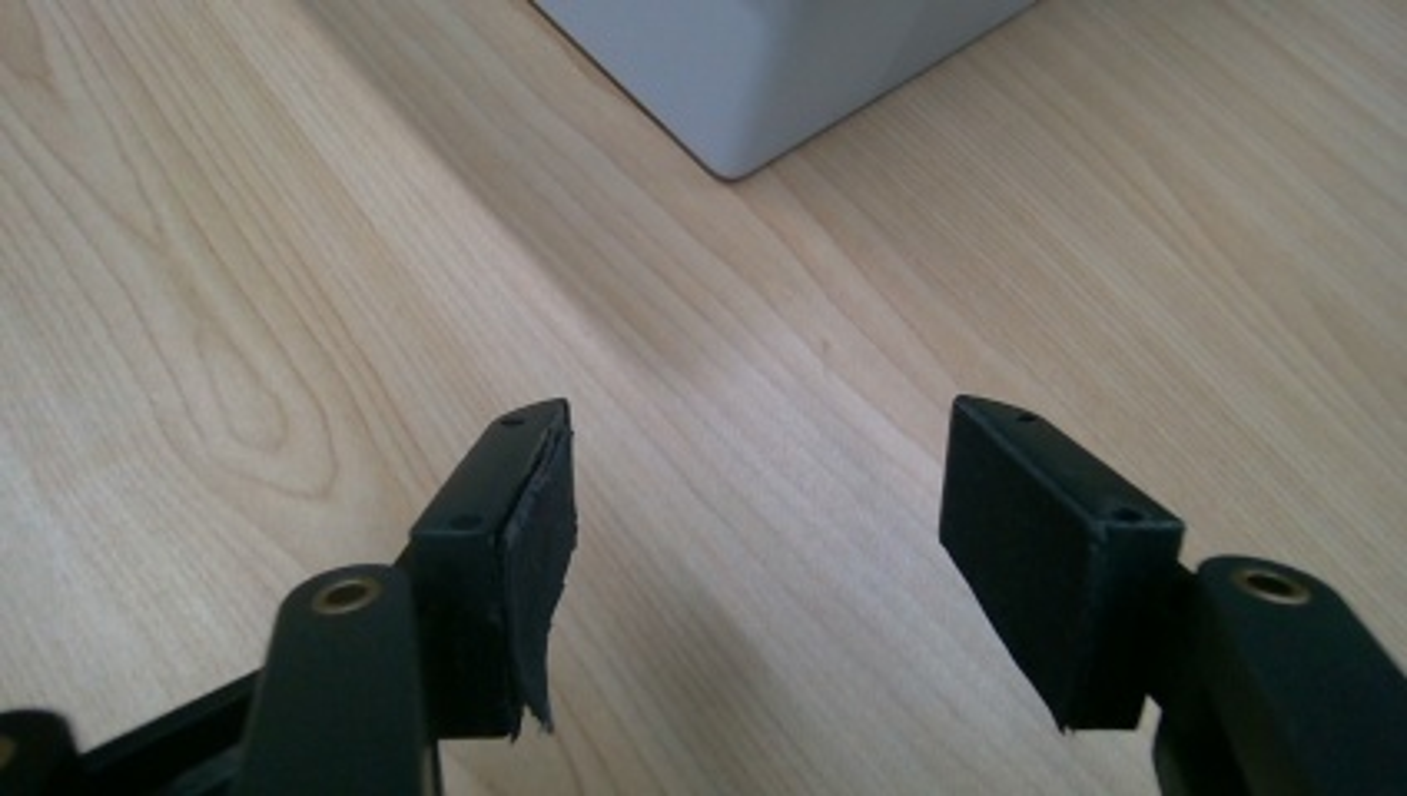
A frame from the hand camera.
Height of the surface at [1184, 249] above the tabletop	0 cm
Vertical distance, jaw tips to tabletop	4 cm
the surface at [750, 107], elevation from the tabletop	3 cm
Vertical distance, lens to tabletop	14 cm
